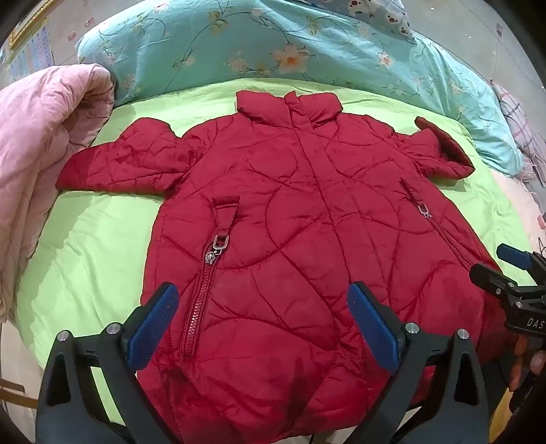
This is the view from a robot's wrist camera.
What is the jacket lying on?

A bed with a light green sheet

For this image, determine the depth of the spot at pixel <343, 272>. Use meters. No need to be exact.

0.22 m

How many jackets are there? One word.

One

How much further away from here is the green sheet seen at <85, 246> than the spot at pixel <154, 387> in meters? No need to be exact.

0.13 m

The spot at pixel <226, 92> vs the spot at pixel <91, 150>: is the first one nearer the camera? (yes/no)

no

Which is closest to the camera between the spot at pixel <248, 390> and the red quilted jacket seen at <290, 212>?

the spot at pixel <248, 390>

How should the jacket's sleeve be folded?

Grip the cuff, fold inward

